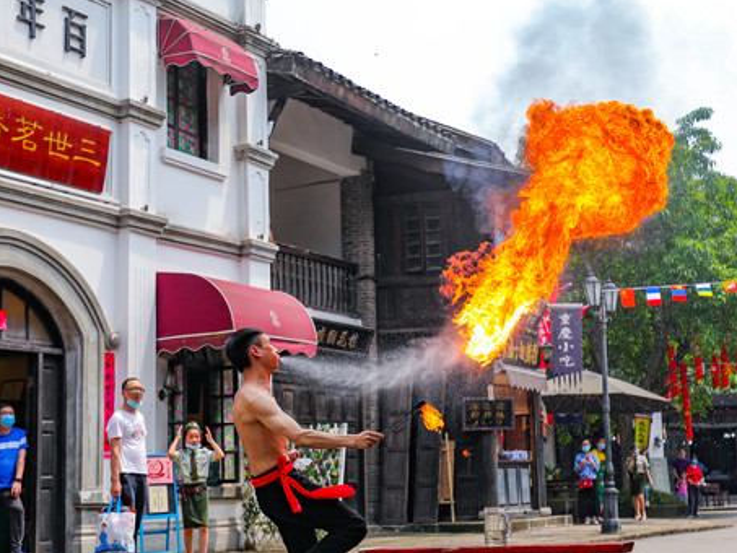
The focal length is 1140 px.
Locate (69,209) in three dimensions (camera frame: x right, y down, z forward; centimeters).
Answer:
(-370, -84, 1449)

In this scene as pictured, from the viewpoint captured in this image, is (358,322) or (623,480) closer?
(358,322)

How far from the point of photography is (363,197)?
21.0 metres

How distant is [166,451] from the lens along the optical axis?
50.5ft

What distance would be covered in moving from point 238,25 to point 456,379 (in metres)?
7.27

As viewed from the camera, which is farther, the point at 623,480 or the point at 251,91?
the point at 623,480

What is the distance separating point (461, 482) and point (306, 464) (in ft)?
16.6

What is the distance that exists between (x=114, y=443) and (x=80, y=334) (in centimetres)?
252

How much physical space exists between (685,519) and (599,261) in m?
8.97

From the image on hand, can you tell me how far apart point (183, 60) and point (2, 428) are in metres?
5.74

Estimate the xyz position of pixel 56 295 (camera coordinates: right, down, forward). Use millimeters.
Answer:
(-3813, 233, 14279)

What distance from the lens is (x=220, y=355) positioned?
1670 cm

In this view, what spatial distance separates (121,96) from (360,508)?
8578 millimetres

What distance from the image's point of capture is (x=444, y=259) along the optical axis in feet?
67.1

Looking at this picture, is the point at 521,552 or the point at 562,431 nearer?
the point at 521,552

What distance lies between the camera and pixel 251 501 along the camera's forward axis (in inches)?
642

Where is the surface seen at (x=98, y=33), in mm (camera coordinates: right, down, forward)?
(-3526, -3187, 15316)

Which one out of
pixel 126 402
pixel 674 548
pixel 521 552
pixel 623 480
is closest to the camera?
pixel 521 552

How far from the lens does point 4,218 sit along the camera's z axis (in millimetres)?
13744

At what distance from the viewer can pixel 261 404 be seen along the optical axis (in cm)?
632

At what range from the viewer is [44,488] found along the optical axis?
46.4 feet

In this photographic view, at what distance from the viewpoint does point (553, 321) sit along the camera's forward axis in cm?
2273

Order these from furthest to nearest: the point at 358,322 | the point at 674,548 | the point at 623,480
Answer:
the point at 623,480, the point at 358,322, the point at 674,548
